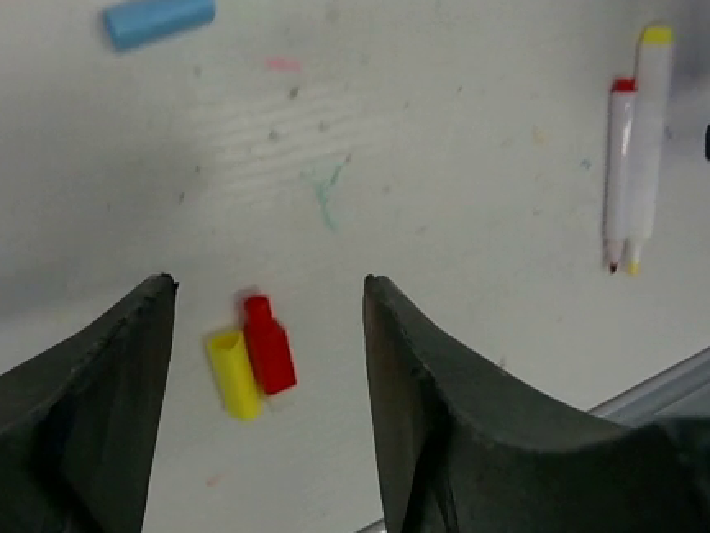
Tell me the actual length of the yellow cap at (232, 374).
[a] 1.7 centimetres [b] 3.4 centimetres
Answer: b
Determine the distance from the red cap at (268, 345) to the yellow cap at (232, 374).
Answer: 1.6 centimetres.
